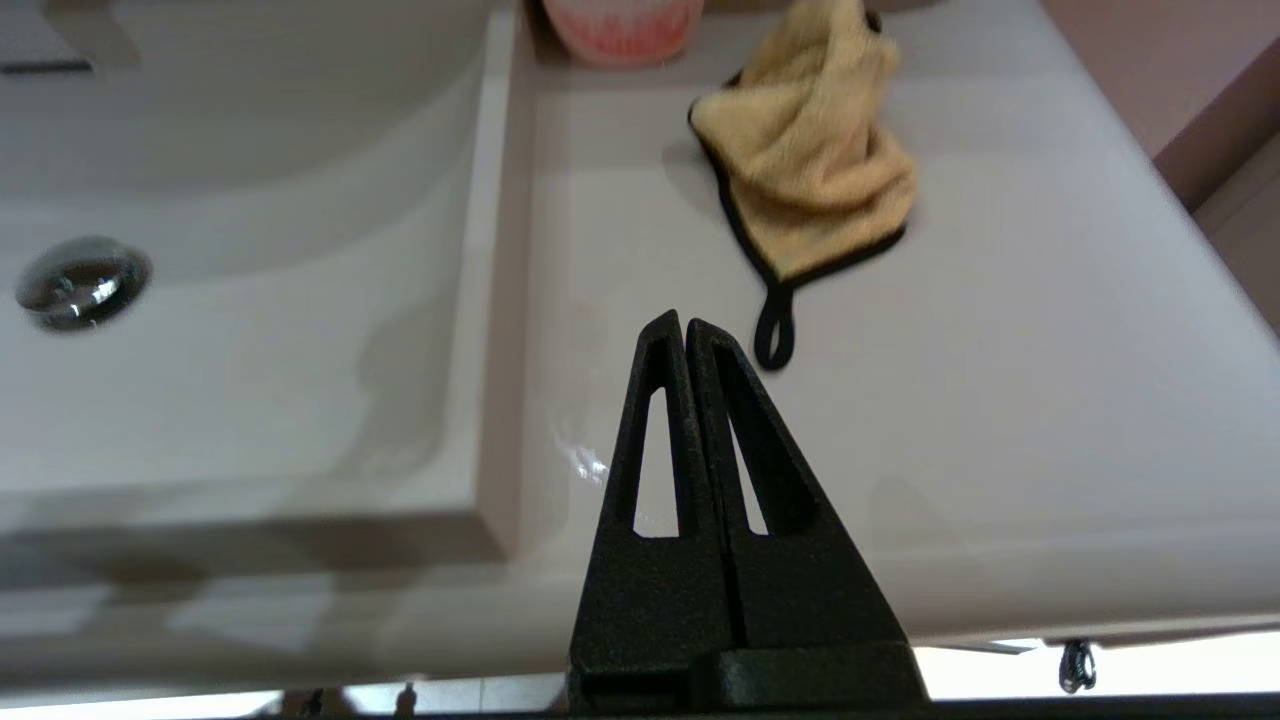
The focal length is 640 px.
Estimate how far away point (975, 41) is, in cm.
44.7
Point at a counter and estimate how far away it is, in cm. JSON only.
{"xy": [1000, 401], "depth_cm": 30.2}
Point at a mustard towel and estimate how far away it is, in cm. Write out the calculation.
Location: (809, 159)
Edges: (723, 204), (904, 150)
Apparent size = sqrt((904 - 723)^2 + (204 - 150)^2) = 189 px
Real size ≈ 10.0 cm
Distance = focal length * real size / apparent size = 640 * 10.0 / 189 = 33.9 cm
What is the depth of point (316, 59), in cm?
39.5
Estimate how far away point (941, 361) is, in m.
0.314
